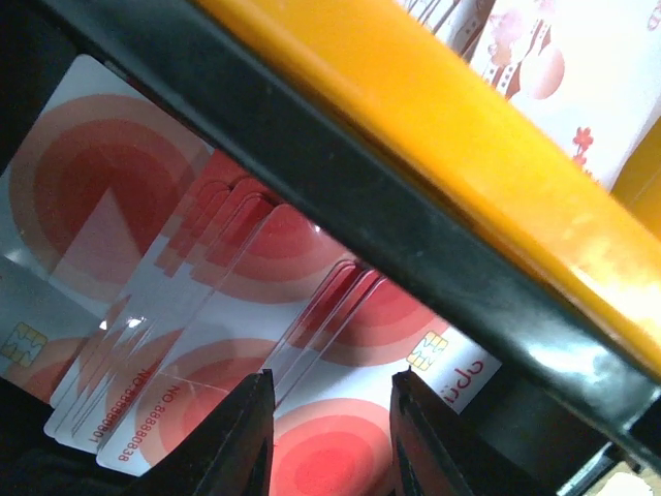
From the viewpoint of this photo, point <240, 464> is 68 millimetres away.
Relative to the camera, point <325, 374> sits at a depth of 108 millimetres.
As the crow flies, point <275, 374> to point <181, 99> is 83 millimetres.
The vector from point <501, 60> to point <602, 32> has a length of 24 millimetres.
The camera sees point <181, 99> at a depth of 38 millimetres.
